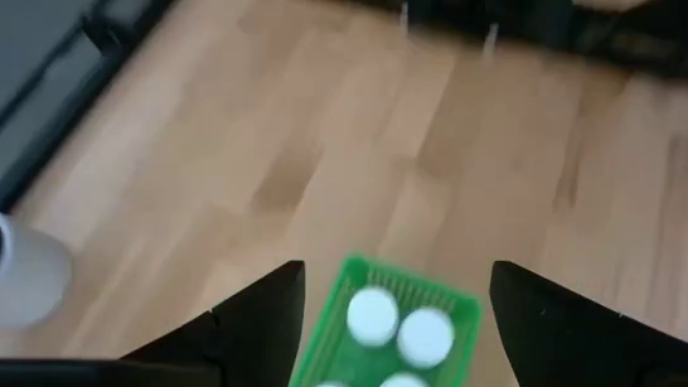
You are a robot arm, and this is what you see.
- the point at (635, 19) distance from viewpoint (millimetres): 430
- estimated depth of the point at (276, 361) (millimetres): 82
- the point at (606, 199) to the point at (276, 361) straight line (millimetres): 414
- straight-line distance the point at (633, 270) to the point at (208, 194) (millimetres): 416
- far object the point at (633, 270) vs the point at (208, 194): point at (208, 194)
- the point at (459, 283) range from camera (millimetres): 369
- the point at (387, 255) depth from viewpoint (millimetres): 386
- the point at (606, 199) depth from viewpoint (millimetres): 394
